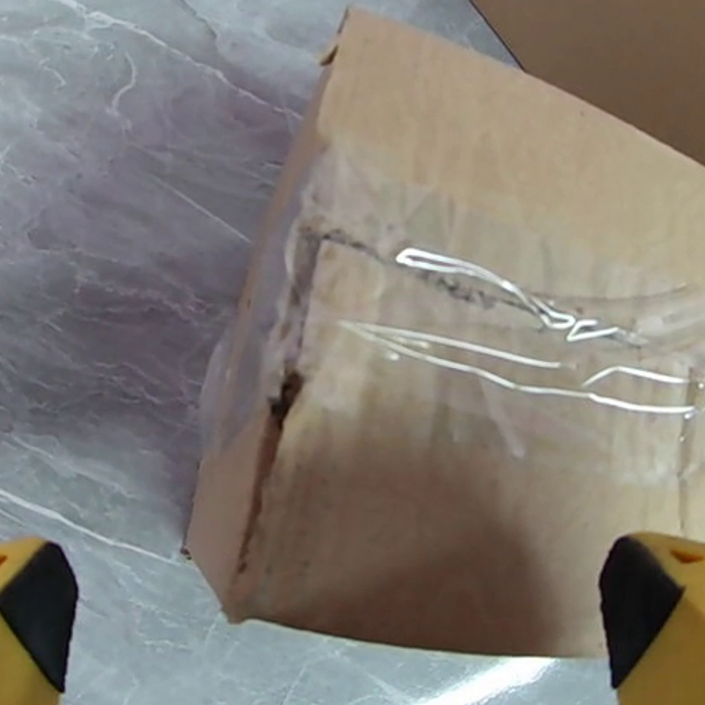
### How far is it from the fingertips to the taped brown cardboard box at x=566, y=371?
Right now, the taped brown cardboard box at x=566, y=371 is 5.9 centimetres from the gripper tips.

